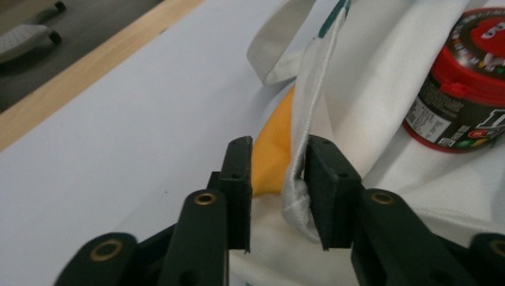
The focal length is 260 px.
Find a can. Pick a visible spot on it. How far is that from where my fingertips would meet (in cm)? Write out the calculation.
Where the fingertips would meet: at (274, 160), depth ≈ 11.4 cm
Can: at (455, 118), depth ≈ 15.8 cm
Forward = object depth − fingertip depth = 15.8 − 11.4 = 4.4 cm
Right of the fingertips ≈ 11.5 cm
Down from the fingertips ≈ -2.3 cm
Distance = √(forward² + right² + down²) = √(4.4² + 11.5² + (-2.3)²) = 12.5 cm
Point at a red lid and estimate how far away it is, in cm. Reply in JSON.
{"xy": [468, 66], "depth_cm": 13.7}
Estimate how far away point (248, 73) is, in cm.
26.4
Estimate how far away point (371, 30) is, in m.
0.16
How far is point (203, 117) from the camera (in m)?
0.24
